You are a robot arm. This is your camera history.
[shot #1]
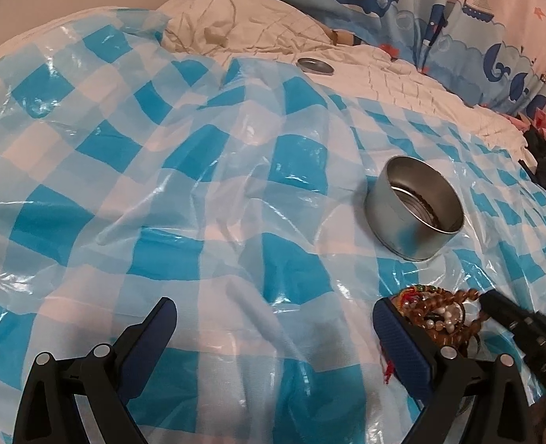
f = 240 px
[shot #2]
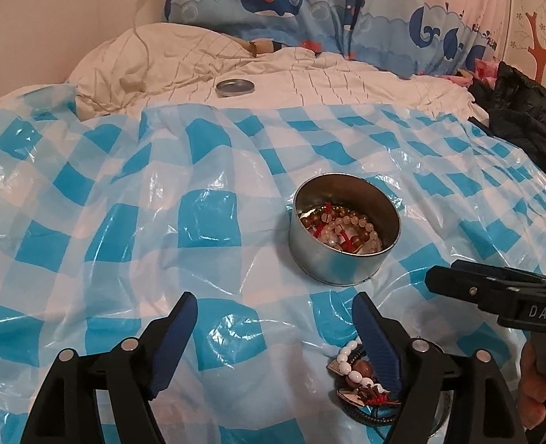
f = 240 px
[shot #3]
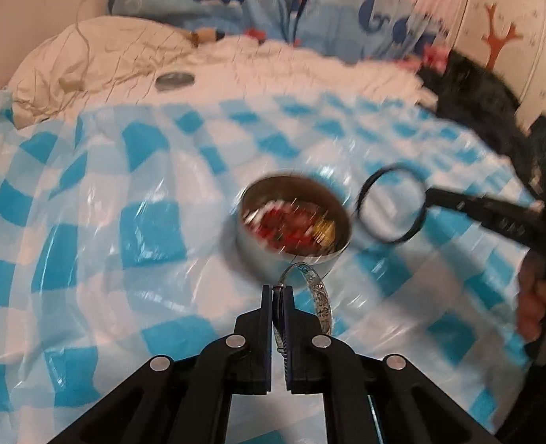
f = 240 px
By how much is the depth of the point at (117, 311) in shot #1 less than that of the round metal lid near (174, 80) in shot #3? 37.3 cm
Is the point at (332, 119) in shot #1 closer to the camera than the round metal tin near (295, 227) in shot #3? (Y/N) N
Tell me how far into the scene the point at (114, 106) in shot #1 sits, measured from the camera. 19.8 cm
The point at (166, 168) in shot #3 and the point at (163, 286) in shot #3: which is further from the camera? the point at (166, 168) in shot #3
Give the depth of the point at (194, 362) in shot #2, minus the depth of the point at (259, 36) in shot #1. -45.1 cm
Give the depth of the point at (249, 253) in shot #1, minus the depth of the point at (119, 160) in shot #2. -12.0 cm
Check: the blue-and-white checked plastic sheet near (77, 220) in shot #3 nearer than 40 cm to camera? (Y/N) Y
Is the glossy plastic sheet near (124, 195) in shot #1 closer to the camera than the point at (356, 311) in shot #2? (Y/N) N
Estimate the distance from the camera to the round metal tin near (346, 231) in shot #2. 22.9 cm
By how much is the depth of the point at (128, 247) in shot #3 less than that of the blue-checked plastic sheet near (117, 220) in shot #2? 2.7 cm
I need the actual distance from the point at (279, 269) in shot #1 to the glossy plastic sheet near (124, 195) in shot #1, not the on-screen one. 13.6 cm
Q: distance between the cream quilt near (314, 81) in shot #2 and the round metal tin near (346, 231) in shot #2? 57.3 cm
